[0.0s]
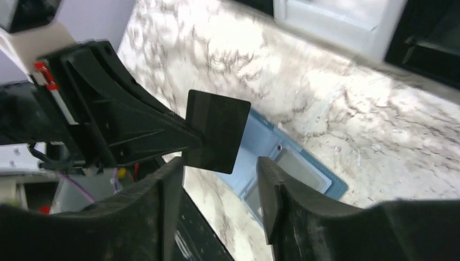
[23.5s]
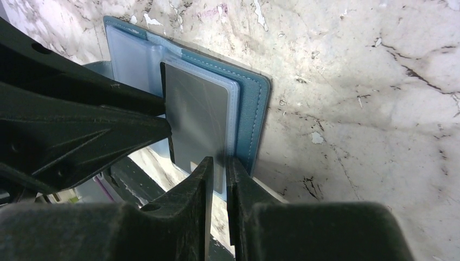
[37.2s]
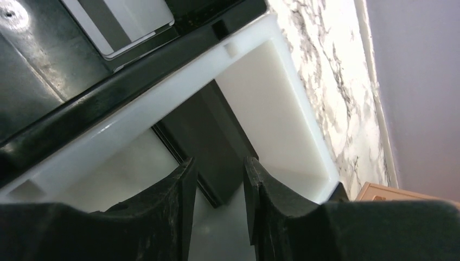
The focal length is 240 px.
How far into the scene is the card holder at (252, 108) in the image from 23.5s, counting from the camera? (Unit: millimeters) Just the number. 123
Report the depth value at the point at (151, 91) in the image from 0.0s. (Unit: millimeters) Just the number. 468
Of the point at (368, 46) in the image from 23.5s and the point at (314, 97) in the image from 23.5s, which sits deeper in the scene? point at (314, 97) in the image from 23.5s
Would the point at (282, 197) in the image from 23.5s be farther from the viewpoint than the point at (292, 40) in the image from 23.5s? yes
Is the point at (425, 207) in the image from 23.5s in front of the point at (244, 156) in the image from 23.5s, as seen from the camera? yes
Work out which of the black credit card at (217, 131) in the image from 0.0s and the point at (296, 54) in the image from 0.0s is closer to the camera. black credit card at (217, 131) in the image from 0.0s
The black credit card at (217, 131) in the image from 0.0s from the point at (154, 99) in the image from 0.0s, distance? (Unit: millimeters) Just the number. 63
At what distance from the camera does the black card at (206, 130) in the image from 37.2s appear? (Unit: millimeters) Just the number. 174
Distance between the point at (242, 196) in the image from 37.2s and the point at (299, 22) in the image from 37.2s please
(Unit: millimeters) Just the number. 187
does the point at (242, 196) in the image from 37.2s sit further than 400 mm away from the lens no
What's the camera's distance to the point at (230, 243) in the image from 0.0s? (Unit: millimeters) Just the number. 312
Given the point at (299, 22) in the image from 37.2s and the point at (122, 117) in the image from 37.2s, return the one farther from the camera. point at (299, 22) in the image from 37.2s
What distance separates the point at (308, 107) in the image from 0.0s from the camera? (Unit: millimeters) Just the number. 257
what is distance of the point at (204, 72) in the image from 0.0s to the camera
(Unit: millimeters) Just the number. 369
